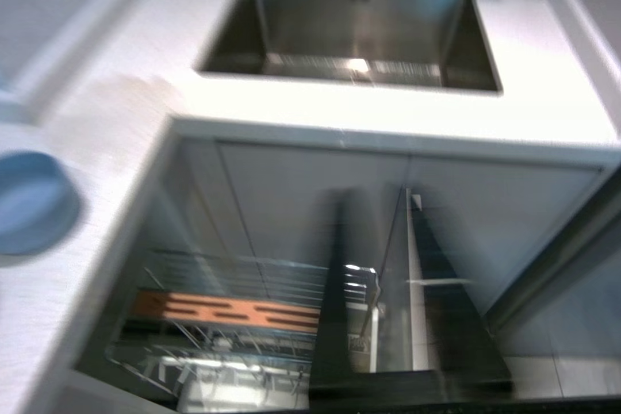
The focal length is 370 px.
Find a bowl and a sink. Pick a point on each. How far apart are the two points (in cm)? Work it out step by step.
Bowl: at (20, 204), depth ≈ 39.7 cm
Sink: at (354, 45), depth ≈ 100.0 cm
Offset across the image ≈ 57.5 cm
Depth offset = 100.0 - 39.7 = 60.3 cm
Total distance = sqrt(offset across the image^2 + depth offset^2) = sqrt(57.5^2 + 60.3^2) = 83.3 cm
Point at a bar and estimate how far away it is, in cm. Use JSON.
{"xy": [227, 307], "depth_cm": 65.2}
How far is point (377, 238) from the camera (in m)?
0.800
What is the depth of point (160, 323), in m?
0.649
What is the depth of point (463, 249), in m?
0.821
